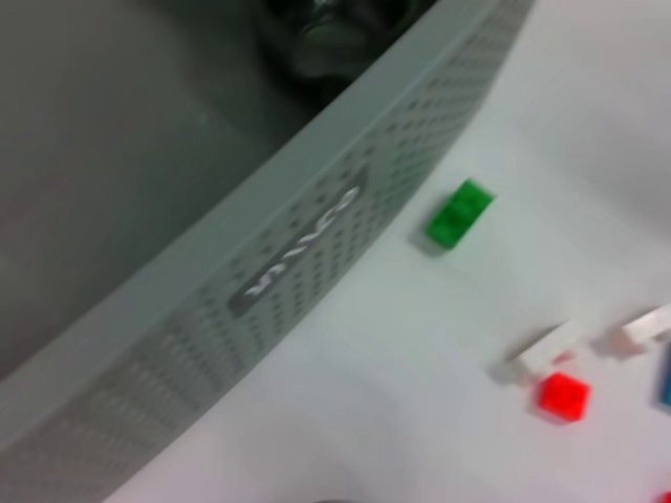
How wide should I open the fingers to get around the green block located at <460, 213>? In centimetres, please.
I'd put it at 1.6 centimetres.
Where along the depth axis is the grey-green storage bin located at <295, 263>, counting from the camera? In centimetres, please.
It's about 19.7 centimetres away.
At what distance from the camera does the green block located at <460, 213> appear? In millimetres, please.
About 298 millimetres.
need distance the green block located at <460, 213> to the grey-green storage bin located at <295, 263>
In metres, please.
It comes to 0.126 metres.
